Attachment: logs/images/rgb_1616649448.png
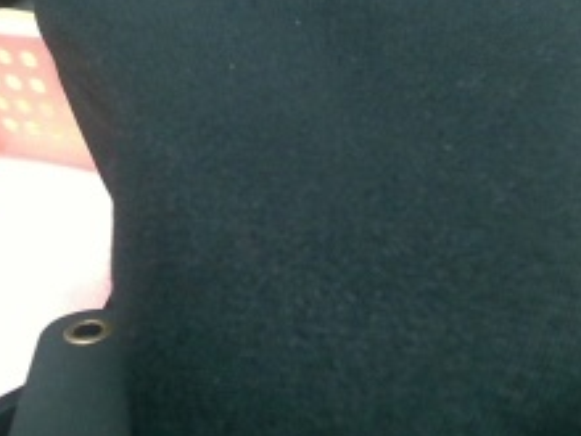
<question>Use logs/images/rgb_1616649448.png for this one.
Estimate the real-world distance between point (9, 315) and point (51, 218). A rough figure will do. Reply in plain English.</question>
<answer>The Euclidean distance from point (9, 315) to point (51, 218) measures 0.06m.</answer>
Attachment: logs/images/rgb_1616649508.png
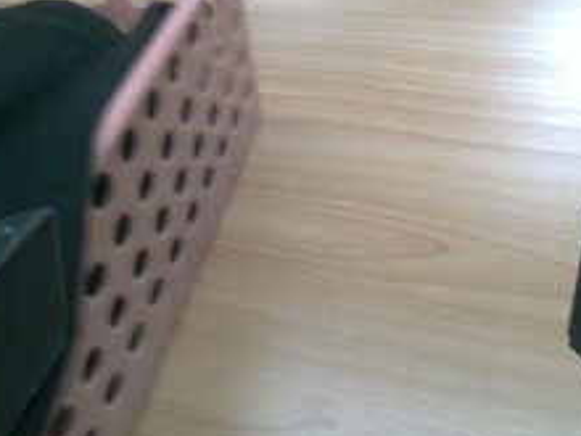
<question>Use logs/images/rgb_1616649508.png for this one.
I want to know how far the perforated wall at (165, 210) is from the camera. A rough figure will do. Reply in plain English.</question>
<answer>From the lens, the perforated wall at (165, 210) is about 0.17m away.</answer>
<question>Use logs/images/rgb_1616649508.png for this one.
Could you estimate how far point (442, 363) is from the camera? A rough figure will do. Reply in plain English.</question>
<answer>The range from the camera to point (442, 363) is 0.17m.</answer>
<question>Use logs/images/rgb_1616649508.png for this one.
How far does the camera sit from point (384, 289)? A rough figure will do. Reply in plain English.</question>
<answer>From the look of it, point (384, 289) is 0.18m from the camera.</answer>
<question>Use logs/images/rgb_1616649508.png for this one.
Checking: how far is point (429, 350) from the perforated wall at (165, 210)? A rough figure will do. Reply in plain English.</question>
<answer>The vector from point (429, 350) to the perforated wall at (165, 210) has a length of 0.09m.</answer>
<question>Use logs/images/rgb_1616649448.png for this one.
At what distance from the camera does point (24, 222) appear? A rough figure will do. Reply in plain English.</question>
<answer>The z-distance from the camera to point (24, 222) is 0.30m.</answer>
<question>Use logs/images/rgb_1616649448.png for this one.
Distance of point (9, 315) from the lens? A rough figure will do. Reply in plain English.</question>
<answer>Along the camera's viewing axis, point (9, 315) is 0.27m out.</answer>
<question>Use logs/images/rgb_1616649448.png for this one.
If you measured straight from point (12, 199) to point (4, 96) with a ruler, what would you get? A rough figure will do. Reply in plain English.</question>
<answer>Point (4, 96) lies at a distance from point (12, 199) of about 0.06m.</answer>
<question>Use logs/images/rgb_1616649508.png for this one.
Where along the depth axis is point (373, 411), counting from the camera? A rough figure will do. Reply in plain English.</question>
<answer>The estimated depth of point (373, 411) from the camera is 0.16m.</answer>
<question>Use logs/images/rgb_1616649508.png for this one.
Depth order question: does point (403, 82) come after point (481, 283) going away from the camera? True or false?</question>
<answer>True</answer>
